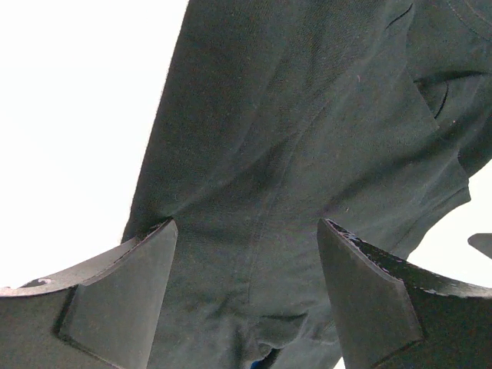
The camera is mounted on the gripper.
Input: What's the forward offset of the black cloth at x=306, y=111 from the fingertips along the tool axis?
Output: ~3.2 cm
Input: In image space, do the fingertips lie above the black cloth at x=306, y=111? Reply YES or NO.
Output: NO
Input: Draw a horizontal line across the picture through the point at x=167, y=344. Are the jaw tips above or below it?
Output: above
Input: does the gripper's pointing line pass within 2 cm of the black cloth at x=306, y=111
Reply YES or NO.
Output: NO
